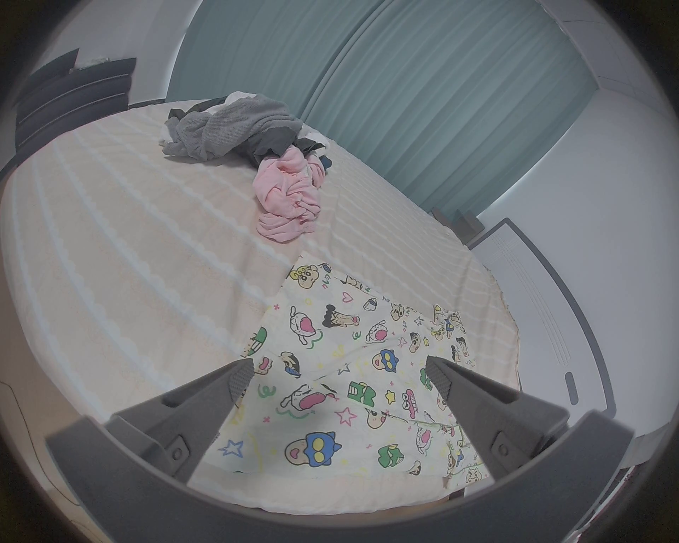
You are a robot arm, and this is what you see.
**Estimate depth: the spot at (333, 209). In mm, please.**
about 473 millimetres

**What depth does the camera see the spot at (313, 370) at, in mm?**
about 205 millimetres

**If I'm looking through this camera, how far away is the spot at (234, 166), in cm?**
about 36.8 centimetres

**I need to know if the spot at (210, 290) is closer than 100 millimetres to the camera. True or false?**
false

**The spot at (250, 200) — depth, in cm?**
about 33.3 centimetres

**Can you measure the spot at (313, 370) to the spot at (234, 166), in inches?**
about 18.2 inches

